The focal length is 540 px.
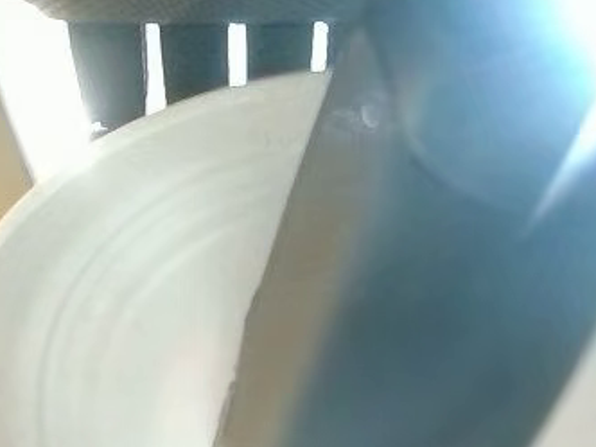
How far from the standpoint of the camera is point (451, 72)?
0.06 m

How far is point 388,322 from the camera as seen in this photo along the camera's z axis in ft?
0.18

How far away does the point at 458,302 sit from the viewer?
0.06 m

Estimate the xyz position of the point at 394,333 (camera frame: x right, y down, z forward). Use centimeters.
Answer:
(0.9, 1.1, 5.6)

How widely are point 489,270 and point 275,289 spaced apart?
0.02 m

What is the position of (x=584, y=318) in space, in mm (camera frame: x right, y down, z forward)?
(30, 10, 61)

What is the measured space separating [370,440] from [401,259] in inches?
0.74

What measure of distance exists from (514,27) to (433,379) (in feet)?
0.12

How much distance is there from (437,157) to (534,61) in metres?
0.01

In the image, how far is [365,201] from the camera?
5.4 cm

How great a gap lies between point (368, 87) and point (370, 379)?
0.03 metres

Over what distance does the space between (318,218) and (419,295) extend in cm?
1.2

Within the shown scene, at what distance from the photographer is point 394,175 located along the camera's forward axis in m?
0.06

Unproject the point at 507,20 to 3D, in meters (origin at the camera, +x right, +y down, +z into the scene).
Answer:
(0.021, -0.020, 0.056)

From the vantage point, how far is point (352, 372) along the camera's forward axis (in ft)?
0.18

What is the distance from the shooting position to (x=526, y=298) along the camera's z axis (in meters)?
0.06

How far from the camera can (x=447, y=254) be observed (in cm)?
5.6

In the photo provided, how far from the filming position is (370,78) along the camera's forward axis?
0.05 metres
